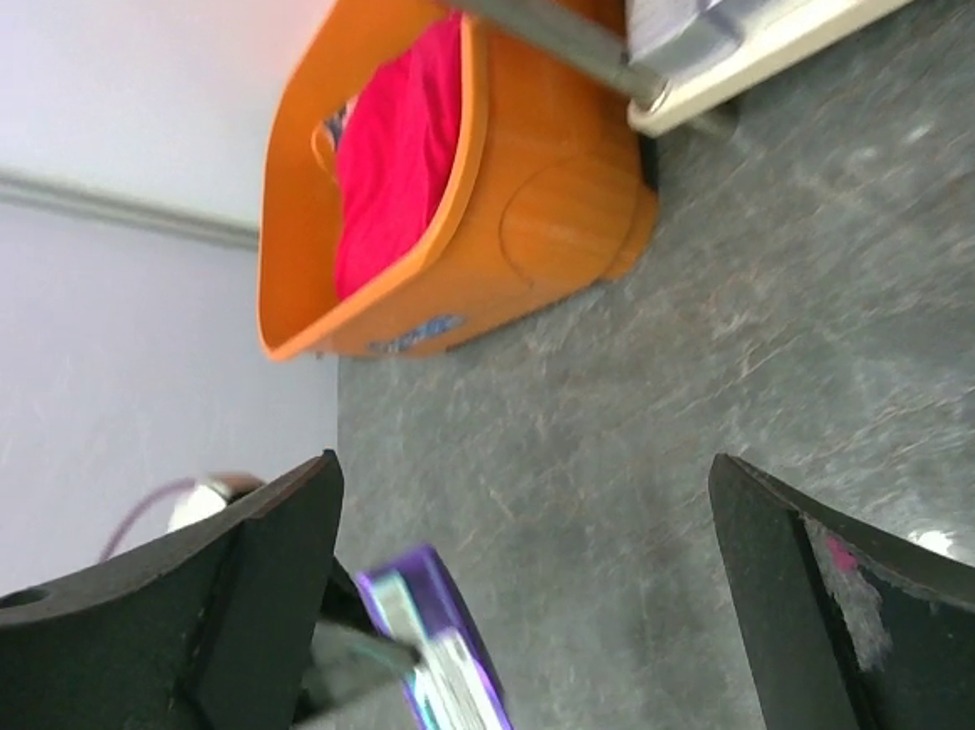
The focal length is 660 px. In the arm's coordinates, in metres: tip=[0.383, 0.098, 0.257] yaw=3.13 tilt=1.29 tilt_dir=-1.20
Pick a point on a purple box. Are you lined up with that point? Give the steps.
Purple box: pixel (440, 672)
Where the gripper would land if lowered vertically: (951, 498)
Gap right in the picture ~ -0.210 m
Gap up in the picture ~ -0.086 m
Picture right, in the arm's axes = (cos(yaw), sin(yaw)) = (cos(3.13), sin(3.13)) = (-1.000, 0.012)
Picture up, in the arm's axes = (-sin(yaw), cos(yaw)) = (-0.012, -1.000)
Move = gap right * picture right + gap up * picture up = -0.210 * (-1.000, 0.012) + (-0.086) * (-0.012, -1.000) = (0.211, 0.083) m
Target = tip + move = (0.383, 0.098) + (0.211, 0.083) = (0.594, 0.181) m
Distance to move = sqrt(0.211**2 + 0.083**2) = 0.227 m
Lined up (within 0.02 m)? 0.227 >= 0.02, so no
